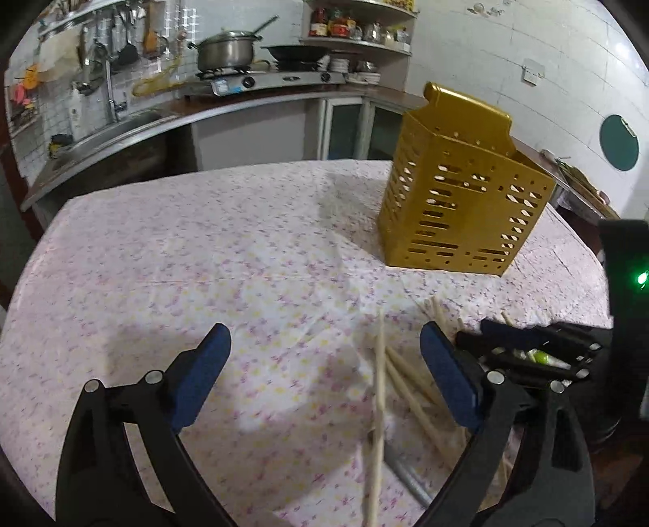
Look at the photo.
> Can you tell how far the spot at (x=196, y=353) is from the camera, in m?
0.083 meters.
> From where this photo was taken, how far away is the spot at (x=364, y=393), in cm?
14.4 centimeters.
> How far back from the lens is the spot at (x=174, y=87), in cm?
85.9 centimeters.
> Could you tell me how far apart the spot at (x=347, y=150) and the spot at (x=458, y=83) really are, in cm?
91.7 centimeters.
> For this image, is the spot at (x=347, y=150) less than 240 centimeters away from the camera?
Yes.
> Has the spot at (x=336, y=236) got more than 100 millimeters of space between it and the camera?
Yes.
